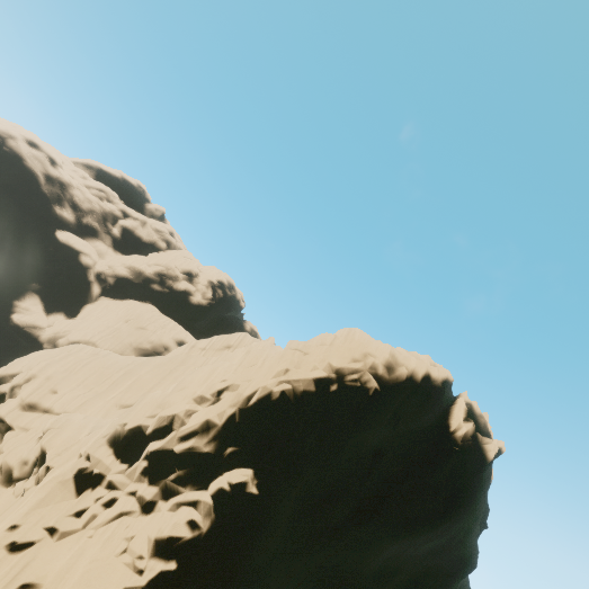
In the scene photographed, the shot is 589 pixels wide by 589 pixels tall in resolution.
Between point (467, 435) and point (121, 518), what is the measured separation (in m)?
18.8

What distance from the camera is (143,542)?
16685 mm

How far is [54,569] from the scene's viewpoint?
15.8 metres

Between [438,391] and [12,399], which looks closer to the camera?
[438,391]

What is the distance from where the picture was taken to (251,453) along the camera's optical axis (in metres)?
17.8

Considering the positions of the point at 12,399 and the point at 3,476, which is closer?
the point at 3,476

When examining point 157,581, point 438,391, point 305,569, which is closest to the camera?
point 157,581

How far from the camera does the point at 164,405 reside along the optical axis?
21867 millimetres

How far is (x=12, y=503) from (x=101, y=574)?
8960 millimetres

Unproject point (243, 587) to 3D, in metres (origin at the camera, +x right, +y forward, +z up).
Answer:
(-2.24, 17.15, -13.25)

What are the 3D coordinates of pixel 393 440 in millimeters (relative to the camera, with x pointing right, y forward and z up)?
(6065, 22174, -8911)

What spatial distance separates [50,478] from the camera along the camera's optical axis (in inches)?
785

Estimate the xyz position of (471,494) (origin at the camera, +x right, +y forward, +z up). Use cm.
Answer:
(958, 1973, -1084)

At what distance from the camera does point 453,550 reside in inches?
872

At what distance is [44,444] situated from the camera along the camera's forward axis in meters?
22.6

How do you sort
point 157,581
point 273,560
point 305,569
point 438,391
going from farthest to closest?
point 438,391
point 305,569
point 273,560
point 157,581

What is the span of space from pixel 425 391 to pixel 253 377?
10.5m

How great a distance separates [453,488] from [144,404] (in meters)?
18.1

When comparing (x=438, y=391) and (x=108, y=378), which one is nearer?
(x=438, y=391)

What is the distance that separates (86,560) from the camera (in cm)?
1611

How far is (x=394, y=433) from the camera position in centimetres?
2219

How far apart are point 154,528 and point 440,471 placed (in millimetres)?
14588

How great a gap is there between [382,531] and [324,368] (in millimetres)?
8528
